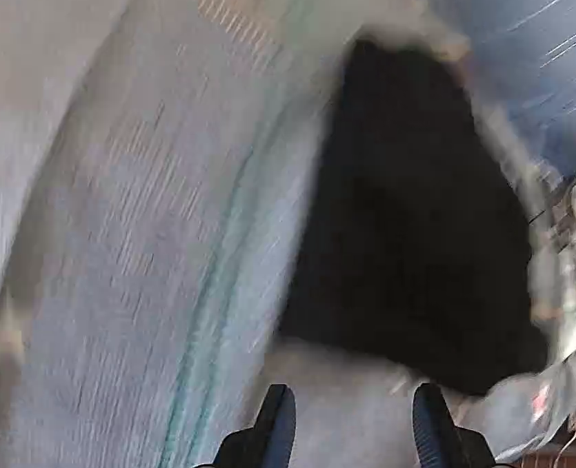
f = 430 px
Q: Ranking the spot at pixel x=472, y=60 and the spot at pixel x=249, y=257 by distance from the camera, which comes out farther?
[A] the spot at pixel x=472, y=60
[B] the spot at pixel x=249, y=257
A: A
Q: Taking depth into account, what's the distance between the spot at pixel x=64, y=457 and the spot at pixel x=563, y=262?
[A] 16.5 centimeters
[B] 156.4 centimeters
[C] 34.9 centimeters
[D] 73.9 centimeters
A: D
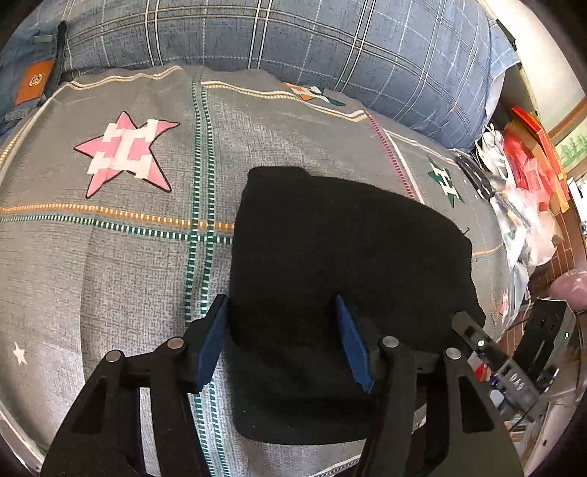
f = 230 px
Q: Ranking the spot at pixel x=230, y=119 and the spot at pixel x=297, y=107 by distance from the camera, which comes out farther?
[A] the spot at pixel x=297, y=107
[B] the spot at pixel x=230, y=119
A: A
Q: Taking depth into account, what's the distance between the spot at pixel x=297, y=107 and the spot at pixel x=230, y=119?
[A] 9.0 centimeters
[B] 17.9 centimeters
A: A
